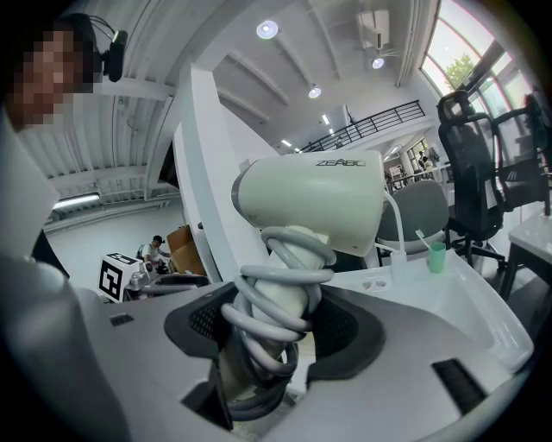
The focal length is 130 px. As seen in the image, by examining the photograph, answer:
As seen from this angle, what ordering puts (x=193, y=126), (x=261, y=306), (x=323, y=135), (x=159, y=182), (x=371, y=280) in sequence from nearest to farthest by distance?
(x=261, y=306) → (x=371, y=280) → (x=193, y=126) → (x=159, y=182) → (x=323, y=135)

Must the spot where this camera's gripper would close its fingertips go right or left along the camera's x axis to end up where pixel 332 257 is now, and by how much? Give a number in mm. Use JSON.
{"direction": "right", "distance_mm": 43}

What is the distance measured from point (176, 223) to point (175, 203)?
63.4cm

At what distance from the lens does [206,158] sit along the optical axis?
60.9 centimetres

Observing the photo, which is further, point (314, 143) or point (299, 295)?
point (314, 143)

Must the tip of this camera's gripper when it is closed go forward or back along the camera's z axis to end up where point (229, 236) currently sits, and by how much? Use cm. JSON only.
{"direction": "forward", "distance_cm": 51.2}

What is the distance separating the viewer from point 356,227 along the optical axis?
0.069 m

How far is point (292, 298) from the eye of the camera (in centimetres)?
6.6

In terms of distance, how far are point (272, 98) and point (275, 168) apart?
6193 millimetres

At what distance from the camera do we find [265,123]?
4969 mm

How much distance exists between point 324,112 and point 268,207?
6.623m

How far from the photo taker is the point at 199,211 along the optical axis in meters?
0.708

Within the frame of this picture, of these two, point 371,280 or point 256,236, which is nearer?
point 371,280

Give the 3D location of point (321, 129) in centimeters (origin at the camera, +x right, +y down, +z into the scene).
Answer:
(210.8, -414.9, 511.2)

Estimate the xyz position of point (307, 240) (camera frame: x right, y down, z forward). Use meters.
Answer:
(0.018, 0.012, 0.071)

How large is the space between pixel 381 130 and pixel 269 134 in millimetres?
4686

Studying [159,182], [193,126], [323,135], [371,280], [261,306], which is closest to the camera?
[261,306]

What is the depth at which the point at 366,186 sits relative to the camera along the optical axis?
0.063 metres

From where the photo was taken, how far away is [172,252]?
1.310 meters

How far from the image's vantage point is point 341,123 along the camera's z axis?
473.0 centimetres

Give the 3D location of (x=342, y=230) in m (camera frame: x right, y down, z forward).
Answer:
(0.041, 0.007, 0.074)

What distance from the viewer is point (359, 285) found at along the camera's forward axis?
1.412 feet

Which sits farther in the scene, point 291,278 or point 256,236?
point 256,236

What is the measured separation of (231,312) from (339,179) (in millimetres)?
99

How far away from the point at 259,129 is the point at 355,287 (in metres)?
6.289

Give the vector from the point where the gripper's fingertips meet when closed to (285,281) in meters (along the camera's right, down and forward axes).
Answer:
(0.012, -0.020, -0.042)

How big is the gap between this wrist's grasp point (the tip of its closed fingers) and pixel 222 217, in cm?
56.9
